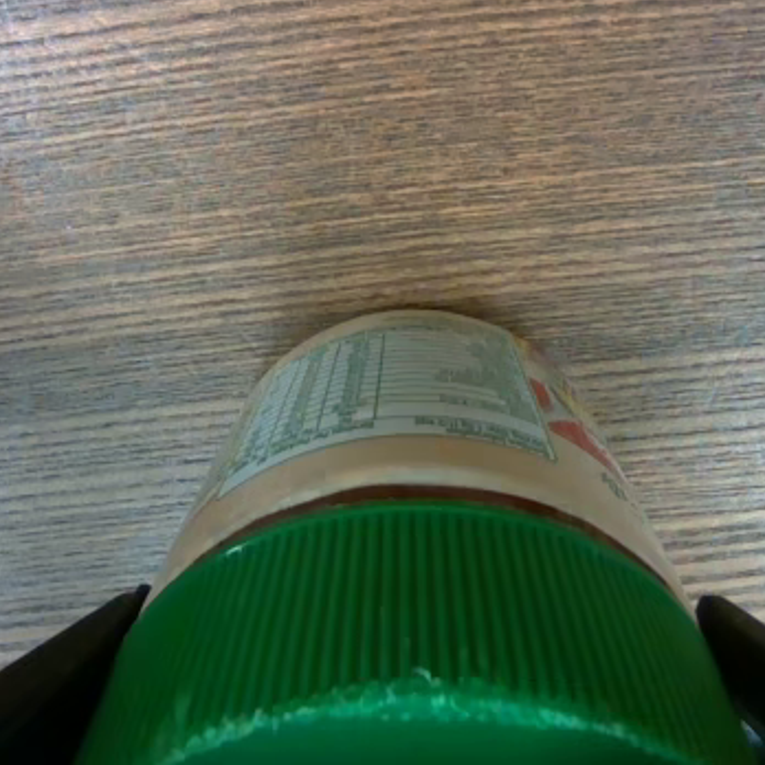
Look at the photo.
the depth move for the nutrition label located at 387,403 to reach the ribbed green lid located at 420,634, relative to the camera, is closer
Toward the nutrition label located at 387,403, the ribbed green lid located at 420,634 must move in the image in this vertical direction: up.
